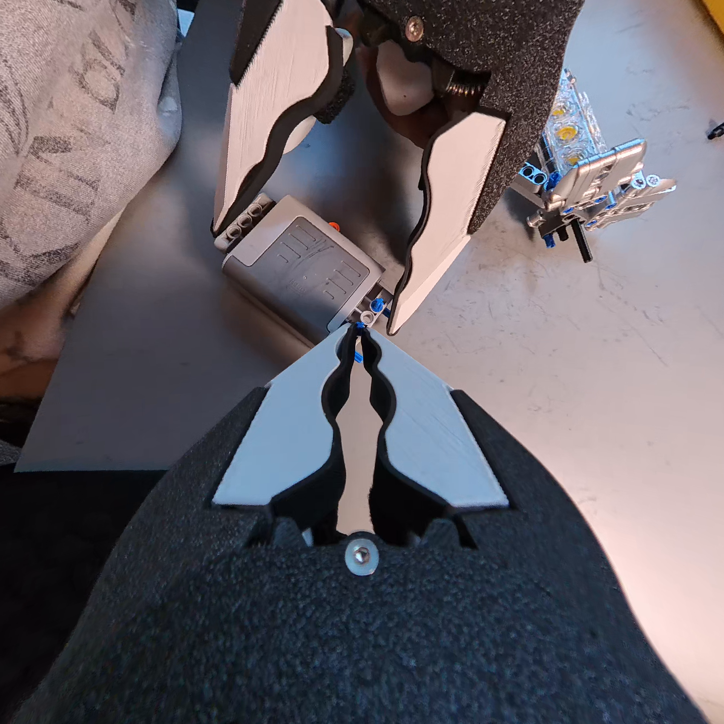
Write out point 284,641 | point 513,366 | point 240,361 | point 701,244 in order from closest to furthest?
1. point 284,641
2. point 240,361
3. point 513,366
4. point 701,244

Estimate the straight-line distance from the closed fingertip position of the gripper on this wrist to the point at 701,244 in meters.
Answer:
0.272

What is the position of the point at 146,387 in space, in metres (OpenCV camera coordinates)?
(-0.117, 0.014, 0.165)

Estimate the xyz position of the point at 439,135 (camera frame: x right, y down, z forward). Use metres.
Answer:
(0.030, -0.087, 0.117)

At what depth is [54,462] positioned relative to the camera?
15.5 cm

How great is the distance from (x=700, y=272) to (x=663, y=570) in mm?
207

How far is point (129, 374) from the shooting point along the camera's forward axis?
165 mm

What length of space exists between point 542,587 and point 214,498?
63 mm

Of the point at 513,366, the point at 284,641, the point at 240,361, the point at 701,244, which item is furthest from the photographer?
the point at 701,244

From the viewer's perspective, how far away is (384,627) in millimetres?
44

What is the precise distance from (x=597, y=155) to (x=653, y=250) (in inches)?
4.96

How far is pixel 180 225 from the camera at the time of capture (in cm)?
17.9

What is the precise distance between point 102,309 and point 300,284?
0.373ft

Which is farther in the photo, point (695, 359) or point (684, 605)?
point (695, 359)

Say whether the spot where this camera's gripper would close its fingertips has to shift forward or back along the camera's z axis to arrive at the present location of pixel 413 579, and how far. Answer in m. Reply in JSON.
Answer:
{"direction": "back", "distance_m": 0.104}

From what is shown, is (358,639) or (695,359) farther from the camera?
(695,359)

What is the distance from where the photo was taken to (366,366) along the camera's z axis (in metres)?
0.131

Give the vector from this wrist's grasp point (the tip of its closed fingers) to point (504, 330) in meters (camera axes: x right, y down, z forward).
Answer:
(0.093, -0.006, 0.045)

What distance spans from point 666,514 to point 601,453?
0.188 ft

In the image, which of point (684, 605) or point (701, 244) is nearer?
point (684, 605)

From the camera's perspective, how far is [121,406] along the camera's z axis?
162 millimetres

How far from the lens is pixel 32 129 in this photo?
13.1 cm

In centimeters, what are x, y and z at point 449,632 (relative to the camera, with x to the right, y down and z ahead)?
(1.3, 3.9, 4.3)

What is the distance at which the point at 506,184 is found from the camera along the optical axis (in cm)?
12.3

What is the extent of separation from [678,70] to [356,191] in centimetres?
29.0

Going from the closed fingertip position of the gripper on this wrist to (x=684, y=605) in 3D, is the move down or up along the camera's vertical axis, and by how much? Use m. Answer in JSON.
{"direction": "down", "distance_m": 0.166}

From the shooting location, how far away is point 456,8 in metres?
0.096
